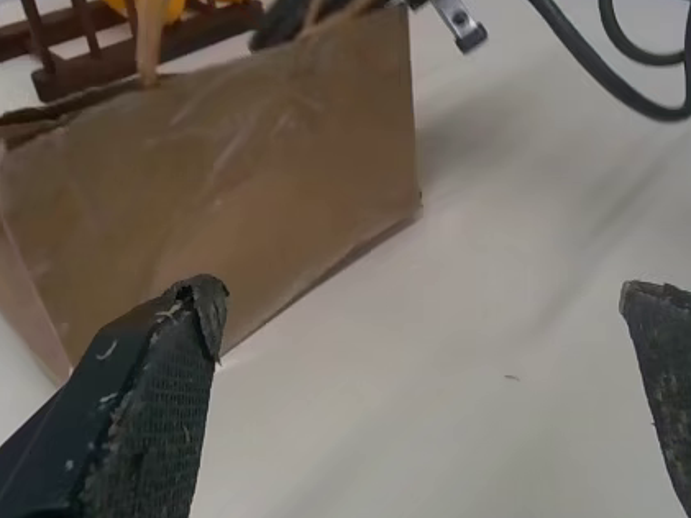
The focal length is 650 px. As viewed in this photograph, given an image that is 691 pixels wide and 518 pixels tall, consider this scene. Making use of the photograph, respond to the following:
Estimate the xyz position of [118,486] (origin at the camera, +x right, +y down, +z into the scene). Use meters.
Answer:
(-0.022, 0.022, 0.065)

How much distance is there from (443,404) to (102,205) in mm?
152

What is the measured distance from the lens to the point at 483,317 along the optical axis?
304 millimetres

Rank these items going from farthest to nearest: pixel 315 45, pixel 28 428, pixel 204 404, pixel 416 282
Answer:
pixel 416 282 > pixel 315 45 > pixel 204 404 > pixel 28 428

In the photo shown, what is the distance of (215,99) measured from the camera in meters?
0.242

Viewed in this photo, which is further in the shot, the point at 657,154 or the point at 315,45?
the point at 657,154

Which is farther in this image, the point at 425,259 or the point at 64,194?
the point at 425,259

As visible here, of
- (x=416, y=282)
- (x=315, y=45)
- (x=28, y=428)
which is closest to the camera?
(x=28, y=428)

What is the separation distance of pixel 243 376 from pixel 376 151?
0.121 metres

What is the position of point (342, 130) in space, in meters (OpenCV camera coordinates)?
(-0.002, -0.057, 0.291)

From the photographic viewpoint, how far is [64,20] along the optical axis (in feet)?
1.784

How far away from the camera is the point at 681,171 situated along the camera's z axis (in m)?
0.383

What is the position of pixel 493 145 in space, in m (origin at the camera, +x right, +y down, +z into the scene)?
(0.093, -0.072, 0.411)

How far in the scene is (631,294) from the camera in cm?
9.8

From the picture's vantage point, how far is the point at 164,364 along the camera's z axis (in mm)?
78

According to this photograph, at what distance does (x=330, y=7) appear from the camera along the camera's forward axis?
279 millimetres

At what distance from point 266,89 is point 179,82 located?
0.125ft

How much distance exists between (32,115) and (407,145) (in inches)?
6.89

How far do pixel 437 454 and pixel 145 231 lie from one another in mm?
138

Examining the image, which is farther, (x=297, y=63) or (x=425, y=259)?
(x=425, y=259)

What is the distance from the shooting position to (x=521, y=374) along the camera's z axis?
0.909ft

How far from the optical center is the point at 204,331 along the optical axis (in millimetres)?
93

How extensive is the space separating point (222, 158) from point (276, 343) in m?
0.091
